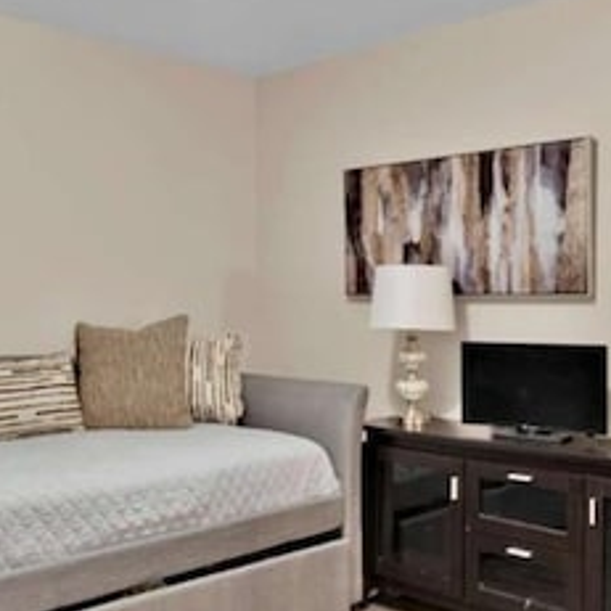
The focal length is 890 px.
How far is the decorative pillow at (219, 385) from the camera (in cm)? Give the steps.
Edge pixels: (216, 334), (217, 424)
True size ≈ 35.9 cm
Size in the image = sqrt((217 - 216)^2 + (424 - 334)^2) = 90 px
Depth = focal length * true size / size in the image = 890 * 35.9 / 90 = 355.0 cm
